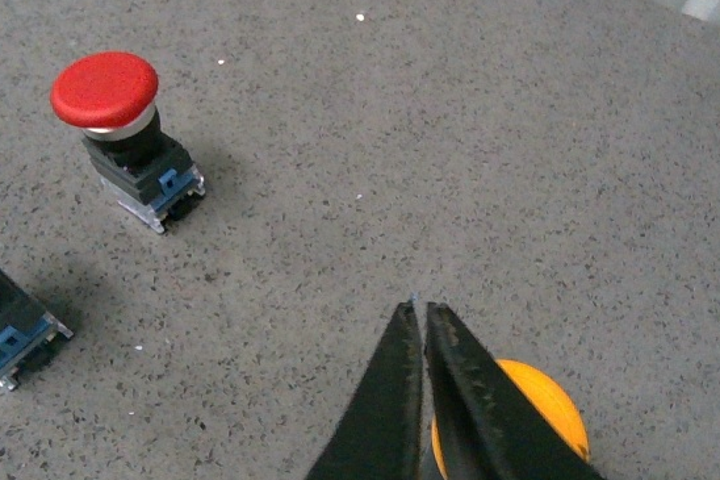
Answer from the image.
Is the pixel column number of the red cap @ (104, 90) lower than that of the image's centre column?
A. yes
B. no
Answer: A
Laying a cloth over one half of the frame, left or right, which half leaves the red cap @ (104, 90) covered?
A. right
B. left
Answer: B
